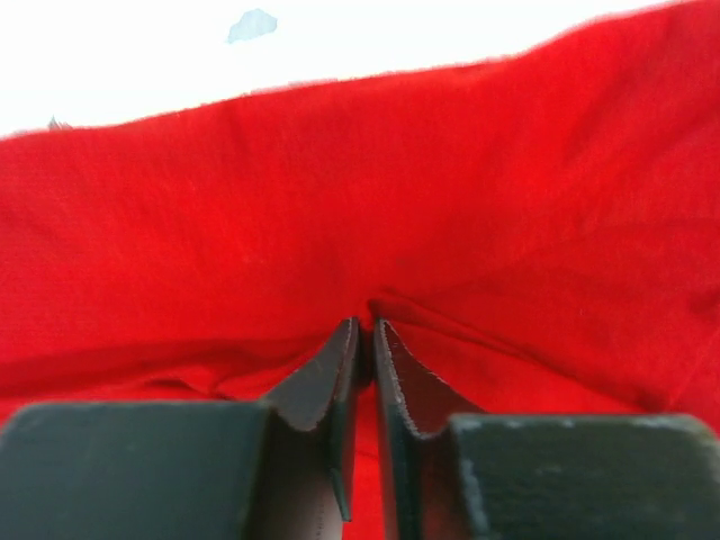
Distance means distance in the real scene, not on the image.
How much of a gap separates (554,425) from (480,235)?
120 mm

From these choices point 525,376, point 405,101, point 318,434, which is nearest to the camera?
point 318,434

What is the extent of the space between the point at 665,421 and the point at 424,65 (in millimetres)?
137

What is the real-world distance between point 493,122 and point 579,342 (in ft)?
0.268

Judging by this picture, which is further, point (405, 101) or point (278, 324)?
point (278, 324)

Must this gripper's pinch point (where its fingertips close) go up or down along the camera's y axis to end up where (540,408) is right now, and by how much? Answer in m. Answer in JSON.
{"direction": "down", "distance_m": 0.032}

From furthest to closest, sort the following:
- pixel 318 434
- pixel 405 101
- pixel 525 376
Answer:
pixel 525 376 → pixel 405 101 → pixel 318 434

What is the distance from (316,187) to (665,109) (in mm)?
114

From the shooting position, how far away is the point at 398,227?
0.149 meters

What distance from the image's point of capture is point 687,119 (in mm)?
138

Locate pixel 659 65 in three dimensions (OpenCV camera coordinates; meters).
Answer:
(0.090, -0.065, 0.135)

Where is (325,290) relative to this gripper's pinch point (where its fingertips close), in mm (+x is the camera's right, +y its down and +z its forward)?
(-14, -13, 8)

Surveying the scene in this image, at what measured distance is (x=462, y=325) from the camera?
0.507 feet

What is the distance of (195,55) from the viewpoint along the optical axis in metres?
0.146

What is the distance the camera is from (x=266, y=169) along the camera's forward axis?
0.478 ft

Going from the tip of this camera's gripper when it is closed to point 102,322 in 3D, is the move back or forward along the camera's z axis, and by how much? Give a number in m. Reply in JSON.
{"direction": "forward", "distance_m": 0.022}

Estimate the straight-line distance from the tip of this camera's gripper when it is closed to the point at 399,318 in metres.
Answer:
0.015

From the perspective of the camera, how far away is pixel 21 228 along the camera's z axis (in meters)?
0.161

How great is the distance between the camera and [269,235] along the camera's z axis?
0.153 metres

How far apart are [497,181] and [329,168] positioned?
2.18 inches

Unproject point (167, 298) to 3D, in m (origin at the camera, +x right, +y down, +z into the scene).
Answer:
(-0.076, 0.008, 0.165)

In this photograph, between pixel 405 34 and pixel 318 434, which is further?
pixel 405 34

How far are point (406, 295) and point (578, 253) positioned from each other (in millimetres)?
60

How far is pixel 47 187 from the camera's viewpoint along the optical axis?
155 mm

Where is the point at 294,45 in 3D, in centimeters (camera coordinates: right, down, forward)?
(-2.4, -7.6, 14.4)

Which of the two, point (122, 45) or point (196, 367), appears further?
point (196, 367)

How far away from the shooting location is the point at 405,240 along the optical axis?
0.150 meters
